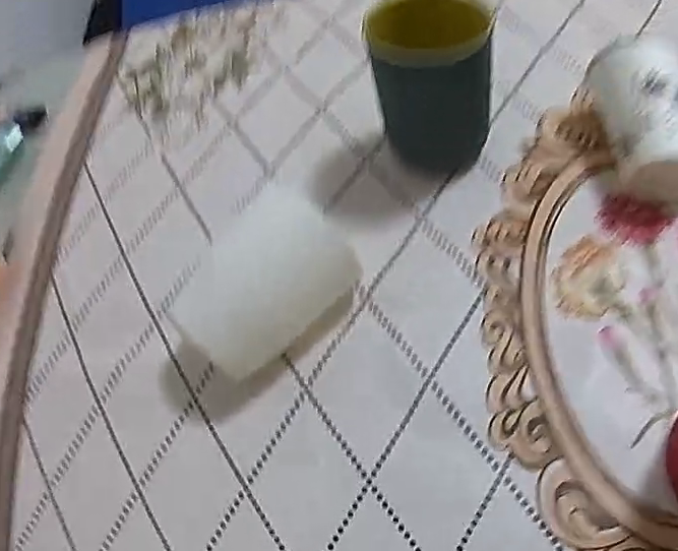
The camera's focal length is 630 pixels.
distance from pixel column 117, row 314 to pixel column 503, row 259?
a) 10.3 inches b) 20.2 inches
a
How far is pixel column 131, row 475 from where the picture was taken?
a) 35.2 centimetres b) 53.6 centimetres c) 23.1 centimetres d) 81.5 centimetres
a
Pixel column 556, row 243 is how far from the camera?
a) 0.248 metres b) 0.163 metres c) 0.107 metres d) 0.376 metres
d
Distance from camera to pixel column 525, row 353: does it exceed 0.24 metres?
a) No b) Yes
b
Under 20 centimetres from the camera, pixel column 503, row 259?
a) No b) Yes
a
